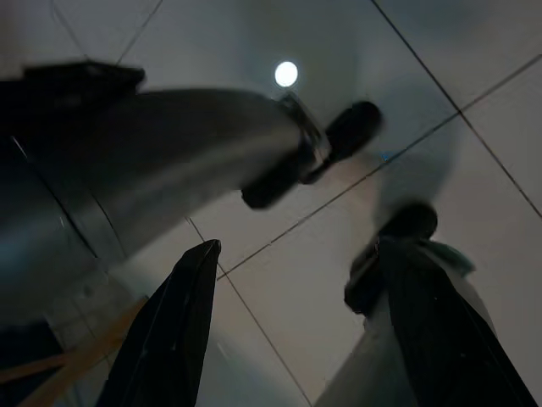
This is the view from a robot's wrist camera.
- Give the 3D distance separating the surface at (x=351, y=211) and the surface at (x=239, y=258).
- The direct distance between the surface at (x=351, y=211) and the surface at (x=239, y=258) works out to 26.9 centimetres.
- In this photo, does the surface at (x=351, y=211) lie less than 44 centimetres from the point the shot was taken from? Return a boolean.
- False
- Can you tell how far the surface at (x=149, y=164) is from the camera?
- The surface at (x=149, y=164) appears at a camera distance of 16.7 centimetres.
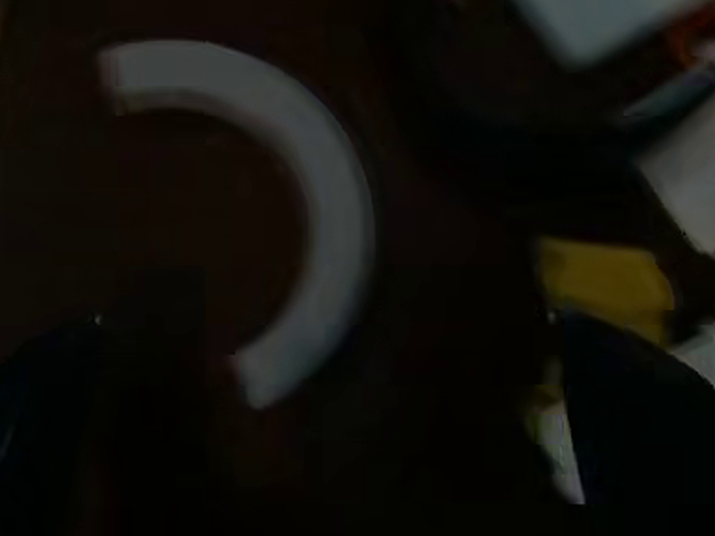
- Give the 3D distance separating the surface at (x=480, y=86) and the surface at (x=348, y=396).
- The direct distance between the surface at (x=480, y=86) and the surface at (x=348, y=396) works out to 5.5 centimetres.
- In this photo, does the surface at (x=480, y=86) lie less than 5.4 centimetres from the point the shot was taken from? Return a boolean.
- False
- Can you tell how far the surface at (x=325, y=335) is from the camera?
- The surface at (x=325, y=335) appears at a camera distance of 11.7 centimetres.
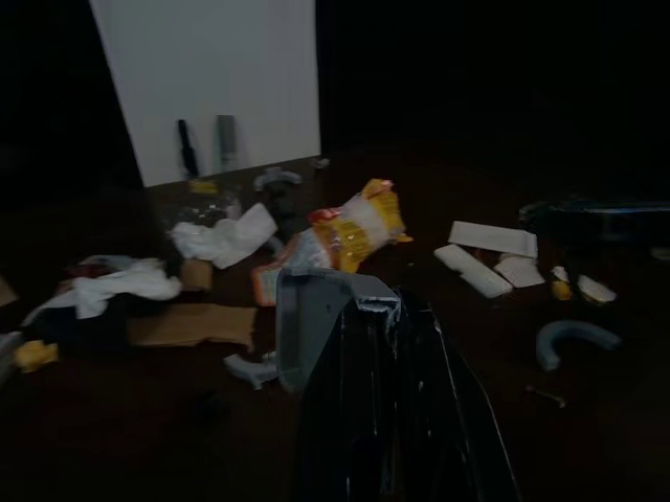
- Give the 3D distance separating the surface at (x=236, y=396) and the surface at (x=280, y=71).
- The direct distance between the surface at (x=236, y=396) and the surface at (x=280, y=71) works out to 58.0 centimetres.
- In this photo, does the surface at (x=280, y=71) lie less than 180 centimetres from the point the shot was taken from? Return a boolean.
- True
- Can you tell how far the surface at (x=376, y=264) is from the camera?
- The surface at (x=376, y=264) appears at a camera distance of 43.5 centimetres.
